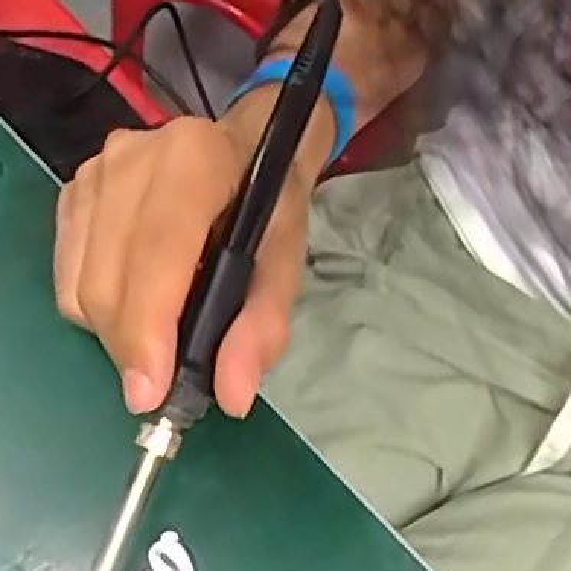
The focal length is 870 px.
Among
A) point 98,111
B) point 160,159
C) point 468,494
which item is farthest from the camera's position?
point 98,111

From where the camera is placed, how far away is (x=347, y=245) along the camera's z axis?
53.8 centimetres

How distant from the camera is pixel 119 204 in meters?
0.268

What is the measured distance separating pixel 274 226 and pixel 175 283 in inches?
1.64

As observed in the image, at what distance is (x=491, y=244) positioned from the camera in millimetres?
496

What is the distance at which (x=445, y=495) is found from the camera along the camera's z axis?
49.0 centimetres

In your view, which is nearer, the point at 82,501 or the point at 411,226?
the point at 82,501

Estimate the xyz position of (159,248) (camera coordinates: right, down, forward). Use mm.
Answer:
(-38, -11, 256)

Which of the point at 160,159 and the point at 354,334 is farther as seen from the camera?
the point at 354,334

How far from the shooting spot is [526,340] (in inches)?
18.84

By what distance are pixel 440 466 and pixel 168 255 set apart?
0.933 ft

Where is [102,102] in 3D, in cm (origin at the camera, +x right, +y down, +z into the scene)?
(-13.3, -13.3, 62.7)

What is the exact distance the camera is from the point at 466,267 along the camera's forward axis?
507 mm

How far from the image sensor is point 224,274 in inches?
10.49

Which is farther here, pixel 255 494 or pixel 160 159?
pixel 255 494

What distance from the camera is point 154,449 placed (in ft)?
0.830

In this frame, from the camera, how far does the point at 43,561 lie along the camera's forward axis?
281 millimetres

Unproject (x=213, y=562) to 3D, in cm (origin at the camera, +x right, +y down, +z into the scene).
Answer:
(-2.4, 9.2, 28.3)

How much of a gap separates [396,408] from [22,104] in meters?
0.338

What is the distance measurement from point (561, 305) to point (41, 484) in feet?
0.981

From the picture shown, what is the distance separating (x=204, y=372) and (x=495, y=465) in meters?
0.284

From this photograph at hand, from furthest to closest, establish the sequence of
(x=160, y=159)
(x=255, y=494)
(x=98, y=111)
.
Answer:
(x=98, y=111)
(x=255, y=494)
(x=160, y=159)

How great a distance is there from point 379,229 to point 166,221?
293 millimetres
